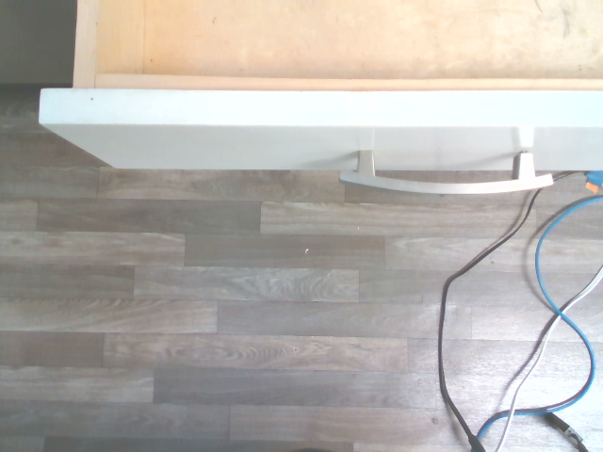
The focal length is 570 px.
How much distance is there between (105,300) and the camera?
3.732 feet

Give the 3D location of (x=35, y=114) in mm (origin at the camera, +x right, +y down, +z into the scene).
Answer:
(-542, -217, 1167)

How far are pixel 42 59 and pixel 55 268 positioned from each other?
40.9 cm

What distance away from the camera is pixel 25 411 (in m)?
1.13

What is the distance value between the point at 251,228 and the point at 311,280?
159 mm

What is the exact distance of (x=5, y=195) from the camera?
115.9cm

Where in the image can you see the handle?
(445,187)

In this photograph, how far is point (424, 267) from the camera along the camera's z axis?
44.47 inches

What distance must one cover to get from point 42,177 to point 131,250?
0.769ft

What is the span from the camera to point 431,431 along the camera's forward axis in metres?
1.11

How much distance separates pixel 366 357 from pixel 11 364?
27.45 inches

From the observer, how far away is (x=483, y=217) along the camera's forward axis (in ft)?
3.72

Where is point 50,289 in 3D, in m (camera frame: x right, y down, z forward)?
(-0.501, 0.135, 1.143)

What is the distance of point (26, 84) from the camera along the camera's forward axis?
45.34 inches

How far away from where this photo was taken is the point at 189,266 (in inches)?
44.77
